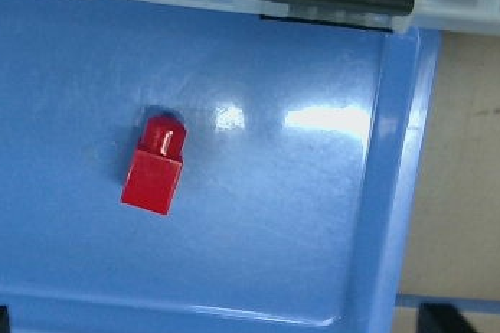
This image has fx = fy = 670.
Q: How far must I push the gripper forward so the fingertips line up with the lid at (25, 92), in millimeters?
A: The gripper's remaining advance to be level with the lid at (25, 92) is 283 mm.
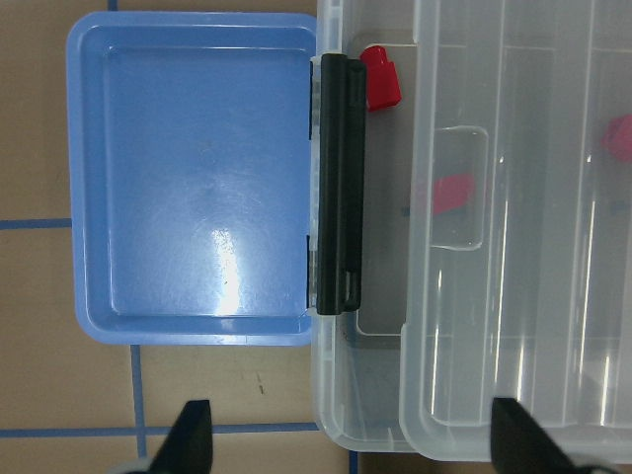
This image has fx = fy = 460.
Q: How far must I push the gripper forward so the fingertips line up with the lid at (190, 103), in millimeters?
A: The gripper's remaining advance to be level with the lid at (190, 103) is 336 mm.
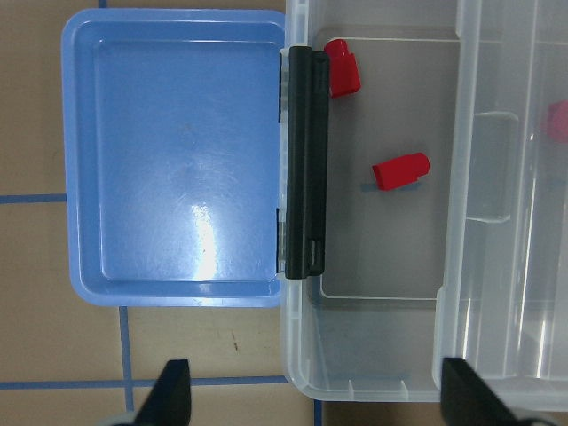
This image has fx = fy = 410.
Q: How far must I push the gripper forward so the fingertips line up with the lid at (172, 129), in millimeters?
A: The gripper's remaining advance to be level with the lid at (172, 129) is 338 mm.
